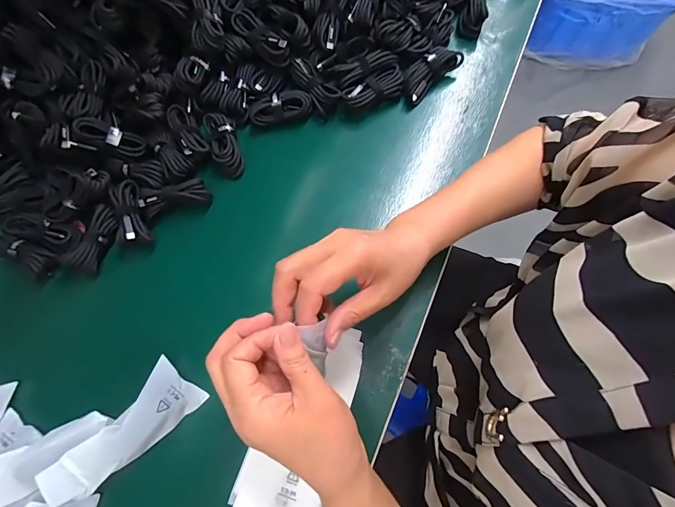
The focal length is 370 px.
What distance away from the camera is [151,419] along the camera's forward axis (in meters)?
0.343

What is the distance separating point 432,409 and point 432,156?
293mm

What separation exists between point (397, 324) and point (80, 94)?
0.442 metres

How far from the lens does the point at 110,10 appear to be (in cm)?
39.8

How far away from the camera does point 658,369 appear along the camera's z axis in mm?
187

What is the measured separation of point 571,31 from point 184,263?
1.430 m

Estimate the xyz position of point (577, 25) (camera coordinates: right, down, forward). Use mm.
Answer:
(785, -748, 1197)

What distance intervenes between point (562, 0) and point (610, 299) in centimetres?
136.4

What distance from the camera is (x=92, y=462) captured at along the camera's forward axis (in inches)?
12.81

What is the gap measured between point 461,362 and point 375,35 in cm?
39.7

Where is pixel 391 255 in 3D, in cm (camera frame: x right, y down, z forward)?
(4.0, 0.1, 27.0)

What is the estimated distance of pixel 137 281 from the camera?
1.353ft

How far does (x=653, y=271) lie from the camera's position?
21.4 centimetres

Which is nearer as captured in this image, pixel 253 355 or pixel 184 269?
pixel 253 355

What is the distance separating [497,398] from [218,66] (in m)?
0.459

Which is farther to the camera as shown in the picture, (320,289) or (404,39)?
(404,39)

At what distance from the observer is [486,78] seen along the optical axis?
1.519ft

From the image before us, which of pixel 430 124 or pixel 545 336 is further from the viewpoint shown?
pixel 430 124

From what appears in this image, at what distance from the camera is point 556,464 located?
20.8 cm

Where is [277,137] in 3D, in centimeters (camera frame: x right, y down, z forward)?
(-7.6, -14.4, 45.6)

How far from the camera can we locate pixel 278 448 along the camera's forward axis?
0.222 meters

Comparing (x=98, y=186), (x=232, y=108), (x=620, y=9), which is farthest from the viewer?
(x=620, y=9)

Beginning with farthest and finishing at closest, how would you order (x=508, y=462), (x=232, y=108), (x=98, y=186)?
(x=232, y=108)
(x=98, y=186)
(x=508, y=462)
